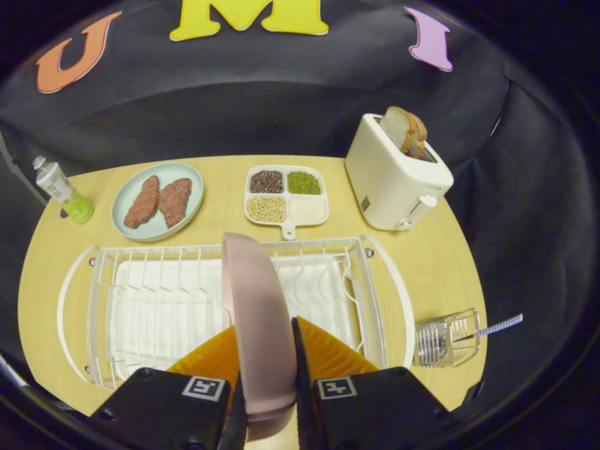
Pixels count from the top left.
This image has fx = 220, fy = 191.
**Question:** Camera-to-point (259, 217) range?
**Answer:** Roughly 39.5cm

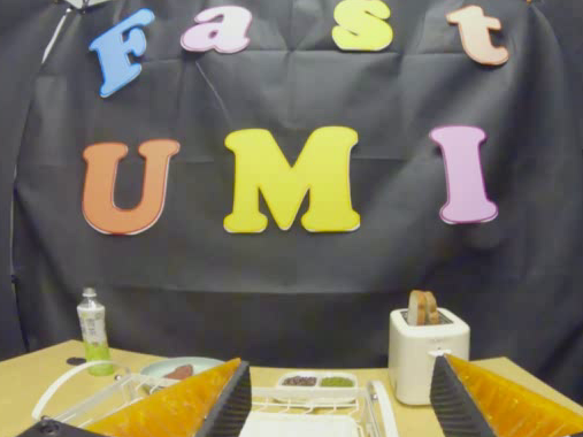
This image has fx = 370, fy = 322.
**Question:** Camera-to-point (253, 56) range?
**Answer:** Roughly 97.9cm

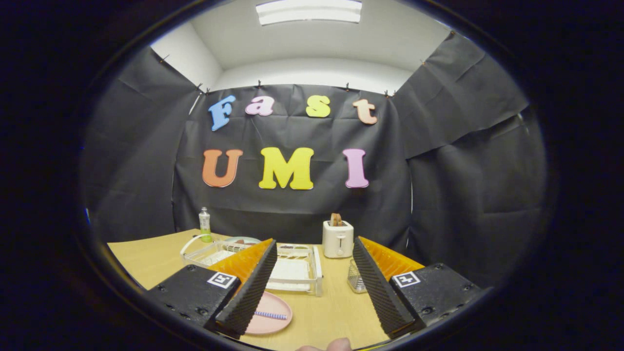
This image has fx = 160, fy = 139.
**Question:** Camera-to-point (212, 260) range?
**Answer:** Roughly 39.1cm

